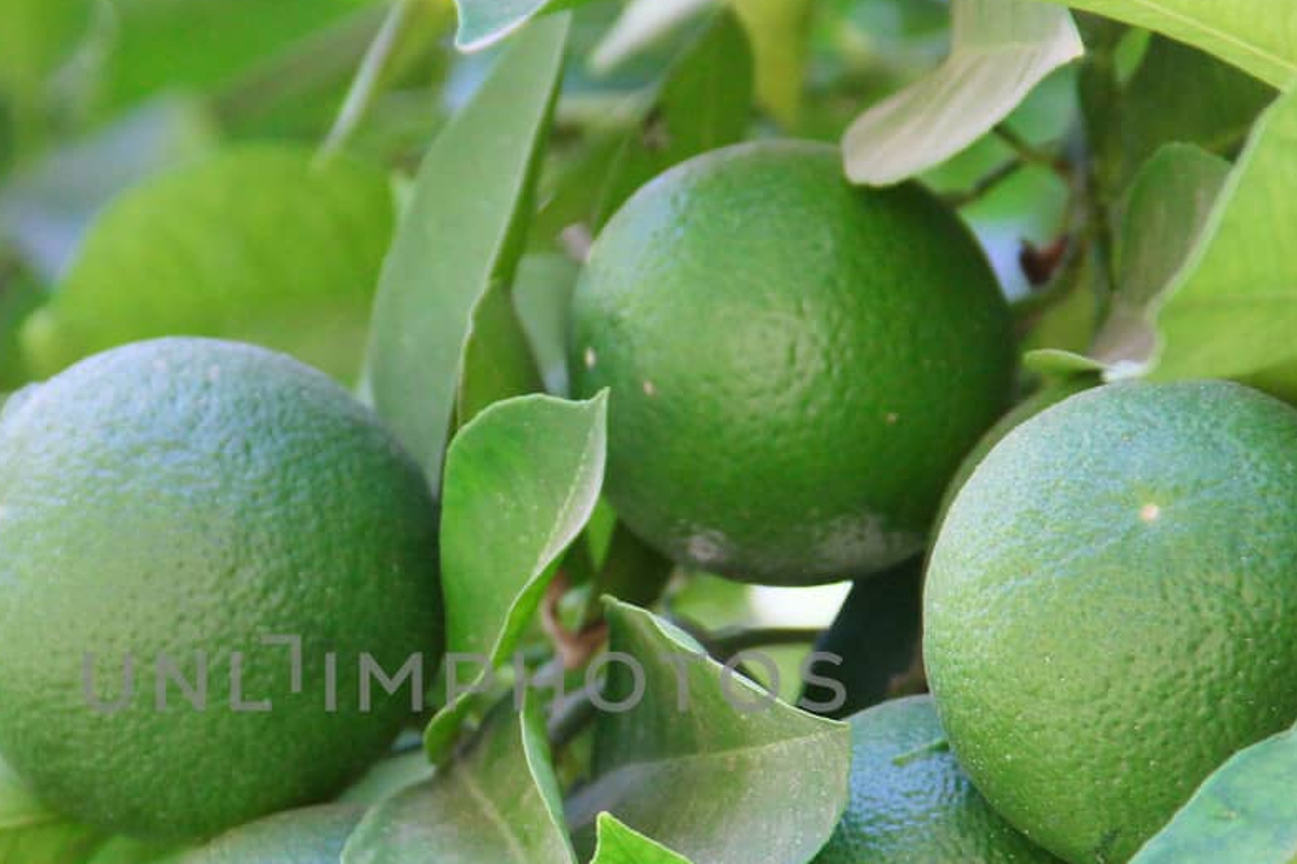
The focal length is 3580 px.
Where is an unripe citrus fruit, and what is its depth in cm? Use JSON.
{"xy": [191, 586], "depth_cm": 47.4}
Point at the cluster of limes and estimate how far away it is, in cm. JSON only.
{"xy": [723, 461], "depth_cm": 48.2}
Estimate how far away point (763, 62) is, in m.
0.579
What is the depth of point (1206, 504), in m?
0.419
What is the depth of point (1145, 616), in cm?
41.7
